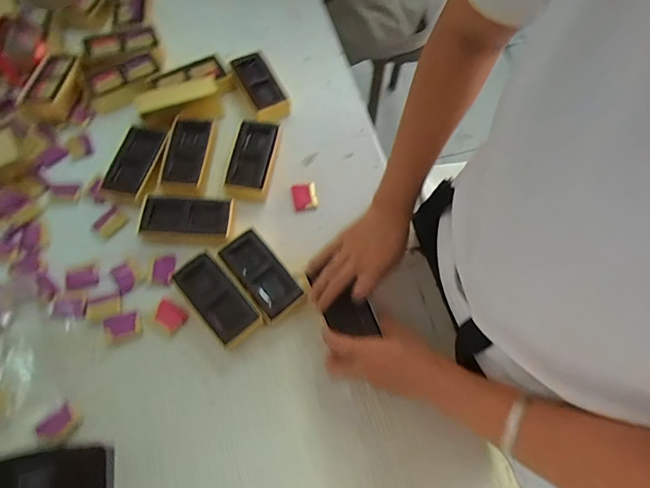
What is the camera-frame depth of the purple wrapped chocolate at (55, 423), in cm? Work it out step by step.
Edges: (38, 441), (77, 411)
Actual size across the view ≈ 5.3 cm
Size in pixels = sqrt((77 - 38)^2 + (441 - 411)^2) = 49 px
Focal length ≈ 410 px
Distance from the camera = focal length * actual size / size in pixels = 410 * 5.3 / 49 = 44.3 cm
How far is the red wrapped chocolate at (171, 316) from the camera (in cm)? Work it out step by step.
Edges: (158, 304), (184, 324)
Actual size across the view ≈ 4.0 cm
Size in pixels = sqrt((184 - 158)^2 + (324 - 304)^2) = 33 px
Distance from the camera = focal length * actual size / size in pixels = 410 * 4.0 / 33 = 49.7 cm
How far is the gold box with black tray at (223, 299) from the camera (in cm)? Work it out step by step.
Edges: (187, 261), (246, 335)
Actual size across the view ≈ 11.4 cm
Size in pixels = sqrt((246 - 187)^2 + (335 - 261)^2) = 95 px
Distance from the camera = focal length * actual size / size in pixels = 410 * 11.4 / 95 = 49.2 cm
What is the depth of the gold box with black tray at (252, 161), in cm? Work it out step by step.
Edges: (261, 121), (242, 200)
Actual size across the view ≈ 11.2 cm
Size in pixels = sqrt((261 - 242)^2 + (200 - 121)^2) = 81 px
Distance from the camera = focal length * actual size / size in pixels = 410 * 11.2 / 81 = 56.7 cm
